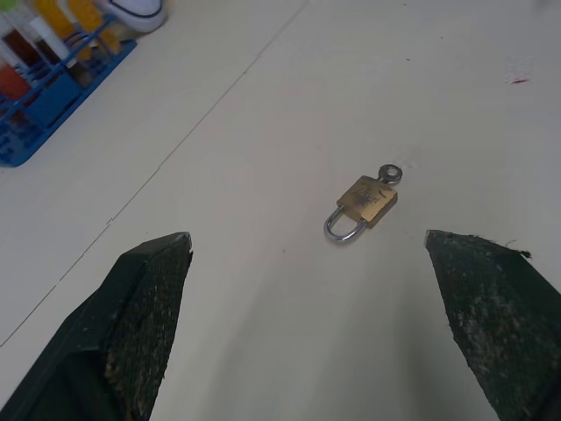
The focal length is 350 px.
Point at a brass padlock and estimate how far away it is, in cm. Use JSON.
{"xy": [371, 196], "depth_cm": 18.5}
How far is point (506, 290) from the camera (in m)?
0.067
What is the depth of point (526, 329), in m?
0.062
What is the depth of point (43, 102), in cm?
40.0
